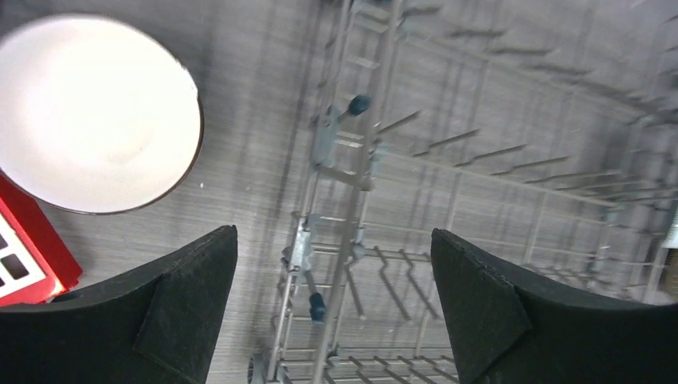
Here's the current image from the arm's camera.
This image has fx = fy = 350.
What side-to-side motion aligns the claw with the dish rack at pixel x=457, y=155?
12.5 centimetres to the right, more or less.

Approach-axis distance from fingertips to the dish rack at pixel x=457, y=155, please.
I'd say 17.6 centimetres.

